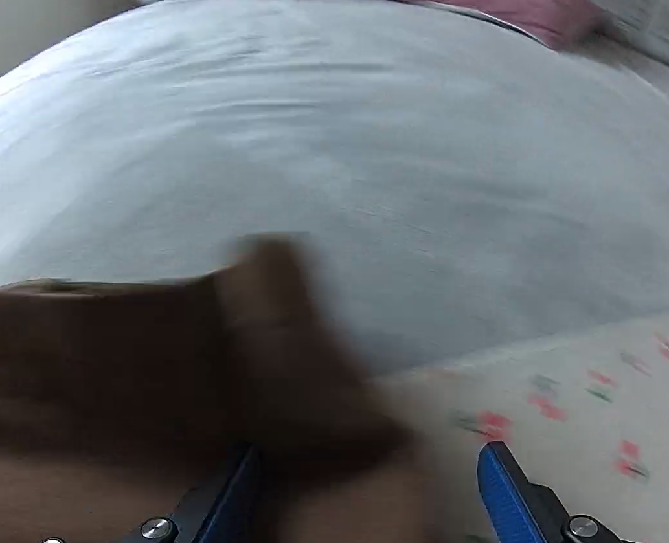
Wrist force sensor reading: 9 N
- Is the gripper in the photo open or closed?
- The gripper is open.
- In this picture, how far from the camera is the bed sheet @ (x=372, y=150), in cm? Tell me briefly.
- 25.4 cm from the camera.
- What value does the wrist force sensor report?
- The wrist force sensor reports 9 N.
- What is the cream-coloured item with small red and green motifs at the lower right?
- It appears to be a piece of printed fabric.
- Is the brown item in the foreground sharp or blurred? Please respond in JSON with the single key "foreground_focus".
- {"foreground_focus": "blurred"}
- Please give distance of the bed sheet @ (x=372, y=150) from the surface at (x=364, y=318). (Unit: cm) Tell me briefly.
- Best guess: 13.4 cm.
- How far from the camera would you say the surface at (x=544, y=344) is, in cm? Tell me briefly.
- It's 15.3 cm away.
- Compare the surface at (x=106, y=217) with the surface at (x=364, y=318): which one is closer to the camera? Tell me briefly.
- Looks like the surface at (x=364, y=318).
